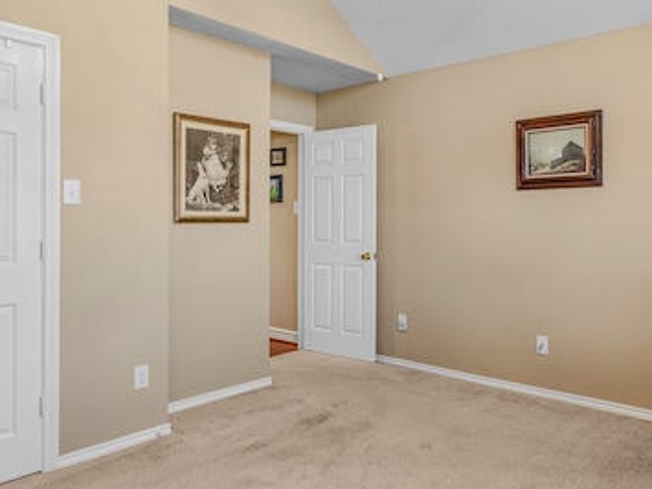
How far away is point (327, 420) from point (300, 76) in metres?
2.77

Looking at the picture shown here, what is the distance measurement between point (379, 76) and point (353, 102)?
0.42 m

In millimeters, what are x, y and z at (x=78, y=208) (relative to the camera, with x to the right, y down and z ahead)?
(-1227, -183, 2867)

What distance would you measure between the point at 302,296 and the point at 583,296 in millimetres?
2570

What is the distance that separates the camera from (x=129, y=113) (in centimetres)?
303

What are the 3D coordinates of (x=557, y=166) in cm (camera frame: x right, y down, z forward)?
(159, -53, 360)

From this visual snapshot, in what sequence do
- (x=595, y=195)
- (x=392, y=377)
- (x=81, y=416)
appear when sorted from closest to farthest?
(x=81, y=416) → (x=595, y=195) → (x=392, y=377)

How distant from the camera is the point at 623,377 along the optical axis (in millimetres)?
3338

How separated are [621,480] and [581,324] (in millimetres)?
1243

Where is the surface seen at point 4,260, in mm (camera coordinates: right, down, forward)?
(-1452, 68, 2651)

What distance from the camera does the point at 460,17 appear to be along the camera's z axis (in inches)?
146

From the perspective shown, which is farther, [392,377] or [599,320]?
[392,377]

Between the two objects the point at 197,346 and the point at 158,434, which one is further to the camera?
the point at 197,346

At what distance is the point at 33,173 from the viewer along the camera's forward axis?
8.89ft

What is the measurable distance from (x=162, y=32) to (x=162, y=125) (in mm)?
520

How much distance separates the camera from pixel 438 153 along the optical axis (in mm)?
4308

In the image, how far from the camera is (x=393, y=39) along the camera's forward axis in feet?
13.7

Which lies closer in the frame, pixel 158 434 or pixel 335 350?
pixel 158 434

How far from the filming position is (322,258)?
5.02 meters

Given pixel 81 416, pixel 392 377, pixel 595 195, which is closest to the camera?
pixel 81 416

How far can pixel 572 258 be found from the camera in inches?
140

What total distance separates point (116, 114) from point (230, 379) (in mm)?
1929

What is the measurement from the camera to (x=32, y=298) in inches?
108
